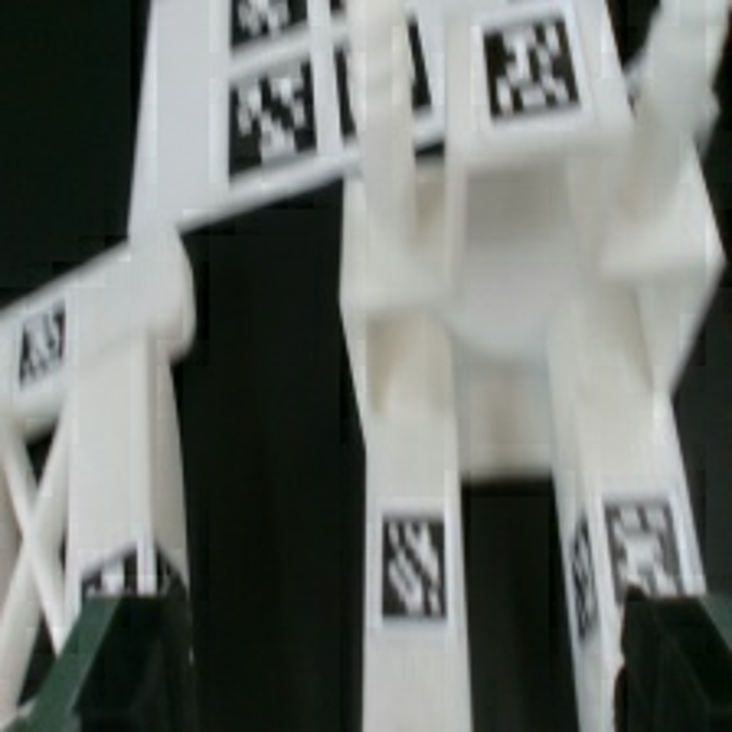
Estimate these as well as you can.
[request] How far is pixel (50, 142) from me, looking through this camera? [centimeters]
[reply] approx. 30 centimeters
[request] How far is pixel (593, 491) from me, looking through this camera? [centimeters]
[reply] approx. 16 centimeters
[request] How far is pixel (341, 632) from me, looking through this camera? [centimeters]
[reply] approx. 19 centimeters
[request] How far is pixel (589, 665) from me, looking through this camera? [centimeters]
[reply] approx. 16 centimeters
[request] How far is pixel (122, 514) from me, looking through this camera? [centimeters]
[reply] approx. 19 centimeters
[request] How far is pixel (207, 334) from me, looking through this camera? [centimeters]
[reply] approx. 24 centimeters
